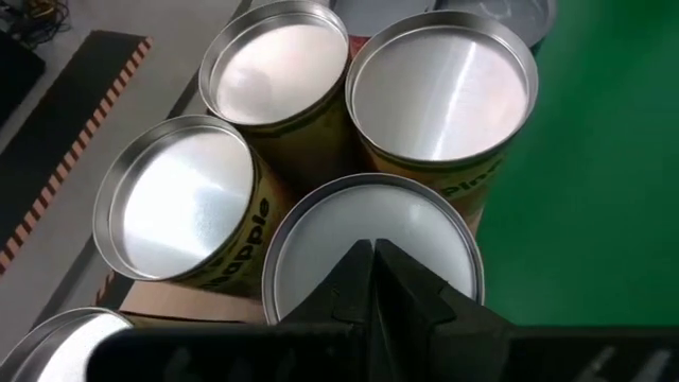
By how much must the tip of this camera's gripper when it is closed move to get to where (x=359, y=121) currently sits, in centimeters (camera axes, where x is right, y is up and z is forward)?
(-0.4, 4.5, 1.2)

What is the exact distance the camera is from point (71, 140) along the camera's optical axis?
1653mm

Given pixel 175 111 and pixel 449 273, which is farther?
pixel 175 111

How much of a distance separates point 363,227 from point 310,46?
76mm

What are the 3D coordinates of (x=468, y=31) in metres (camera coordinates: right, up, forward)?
(0.046, 0.059, 0.124)

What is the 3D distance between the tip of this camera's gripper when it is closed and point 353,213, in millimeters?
17

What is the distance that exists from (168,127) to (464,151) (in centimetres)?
11.2

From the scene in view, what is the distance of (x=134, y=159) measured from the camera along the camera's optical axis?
5.29 inches

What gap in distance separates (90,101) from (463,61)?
2.12 meters

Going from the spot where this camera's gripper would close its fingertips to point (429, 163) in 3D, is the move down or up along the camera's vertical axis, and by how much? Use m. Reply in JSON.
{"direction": "up", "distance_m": 0.029}

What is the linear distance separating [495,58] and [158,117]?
69.73 inches

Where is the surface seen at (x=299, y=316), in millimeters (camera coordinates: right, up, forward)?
(-8, -22, 61)

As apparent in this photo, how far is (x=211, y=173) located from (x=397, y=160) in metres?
0.07

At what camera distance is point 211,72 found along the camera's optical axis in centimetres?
14.2

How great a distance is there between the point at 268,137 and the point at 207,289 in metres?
0.07

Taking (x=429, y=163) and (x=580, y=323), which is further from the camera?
(x=580, y=323)

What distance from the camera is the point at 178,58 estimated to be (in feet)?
5.64

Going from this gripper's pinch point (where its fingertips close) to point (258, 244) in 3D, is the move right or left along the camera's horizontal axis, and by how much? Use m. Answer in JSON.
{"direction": "left", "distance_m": 0.042}

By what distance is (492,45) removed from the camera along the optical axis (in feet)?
0.39

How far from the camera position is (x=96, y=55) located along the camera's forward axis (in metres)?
1.85

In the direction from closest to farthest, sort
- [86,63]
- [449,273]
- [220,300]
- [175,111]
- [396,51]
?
[449,273]
[396,51]
[220,300]
[175,111]
[86,63]

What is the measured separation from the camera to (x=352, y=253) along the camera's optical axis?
0.306ft

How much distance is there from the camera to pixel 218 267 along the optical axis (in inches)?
4.74

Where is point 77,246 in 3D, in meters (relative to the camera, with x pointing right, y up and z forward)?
(-1.107, -0.219, 1.422)

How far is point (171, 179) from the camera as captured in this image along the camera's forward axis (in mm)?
127

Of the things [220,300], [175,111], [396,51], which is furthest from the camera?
[175,111]

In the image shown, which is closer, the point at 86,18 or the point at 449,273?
the point at 449,273
